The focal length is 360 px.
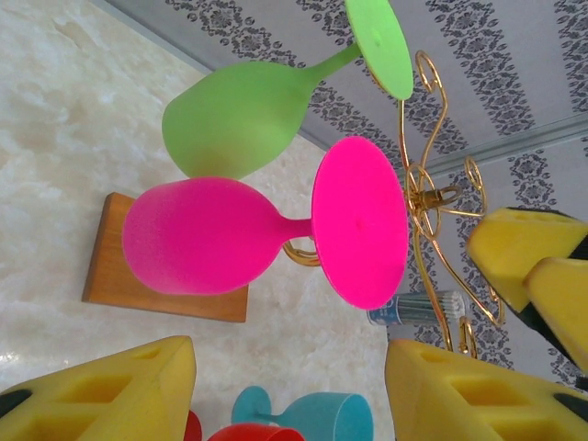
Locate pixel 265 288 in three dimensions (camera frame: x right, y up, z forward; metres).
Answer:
(-0.036, -0.102, 0.573)

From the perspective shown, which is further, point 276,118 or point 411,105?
point 411,105

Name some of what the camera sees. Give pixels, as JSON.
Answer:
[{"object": "hot-pink wine glass", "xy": [197, 237]}, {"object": "lime-green wine glass", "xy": [234, 115]}, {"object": "wine glass rack", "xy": [424, 195]}]

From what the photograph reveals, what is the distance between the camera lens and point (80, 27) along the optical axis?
0.427 metres

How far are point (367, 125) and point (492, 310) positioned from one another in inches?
19.05

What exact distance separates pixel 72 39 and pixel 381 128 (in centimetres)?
58.9

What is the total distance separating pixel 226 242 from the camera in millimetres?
200

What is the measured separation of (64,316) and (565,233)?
1.346 feet

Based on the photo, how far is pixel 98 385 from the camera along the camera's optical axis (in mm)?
72

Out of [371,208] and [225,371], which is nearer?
[371,208]

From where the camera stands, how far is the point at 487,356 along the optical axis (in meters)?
0.765

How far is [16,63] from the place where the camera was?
1.204 feet

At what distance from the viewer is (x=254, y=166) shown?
10.73 inches

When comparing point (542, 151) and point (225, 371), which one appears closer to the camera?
point (225, 371)

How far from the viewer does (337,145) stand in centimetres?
14.8

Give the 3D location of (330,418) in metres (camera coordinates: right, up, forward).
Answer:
(0.045, -0.208, 0.383)

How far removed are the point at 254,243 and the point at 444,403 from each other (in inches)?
5.75

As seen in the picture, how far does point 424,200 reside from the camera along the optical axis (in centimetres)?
25.7
